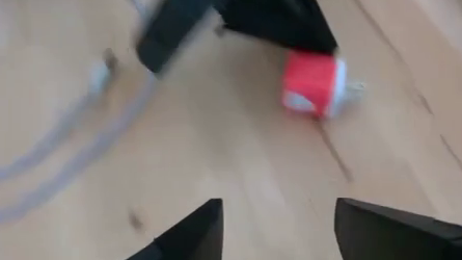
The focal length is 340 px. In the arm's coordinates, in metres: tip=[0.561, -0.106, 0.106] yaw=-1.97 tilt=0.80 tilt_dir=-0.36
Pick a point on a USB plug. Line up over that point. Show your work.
USB plug: pixel (105, 69)
Going straight down, the gripper lands at: (271, 257)
Offset right in the picture ≈ -0.122 m
Offset up in the picture ≈ 0.136 m
Picture right, in the arm's axes = (cos(yaw), sin(yaw)) = (cos(-1.97), sin(-1.97)) = (-0.389, -0.921)
Picture up, in the arm's axes = (-sin(yaw), cos(yaw)) = (0.921, -0.389)
Move = offset right × picture right + offset up × picture up = -0.122 × (-0.389, -0.921) + 0.136 × (0.921, -0.389) = (0.173, 0.059) m
Goal = tip + move = (0.561, -0.106) + (0.173, 0.059) = (0.734, -0.047) m
Distance to move = √(0.173² + 0.059²) = 0.183 m
Lined up to begin with (within 0.02 m)? 0.183 ≥ 0.02, so no
